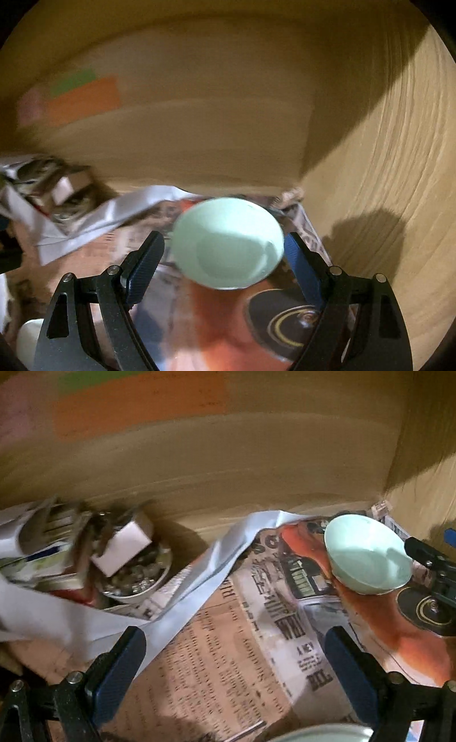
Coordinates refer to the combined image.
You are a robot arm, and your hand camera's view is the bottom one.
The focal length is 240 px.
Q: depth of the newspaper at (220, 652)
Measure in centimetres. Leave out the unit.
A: 24.5
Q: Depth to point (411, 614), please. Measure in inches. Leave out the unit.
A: 10.1
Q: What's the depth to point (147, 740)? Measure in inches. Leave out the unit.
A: 6.7
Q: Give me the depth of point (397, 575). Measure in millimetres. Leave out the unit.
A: 277
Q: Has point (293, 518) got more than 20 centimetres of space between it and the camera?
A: Yes
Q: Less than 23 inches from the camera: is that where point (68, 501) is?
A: Yes
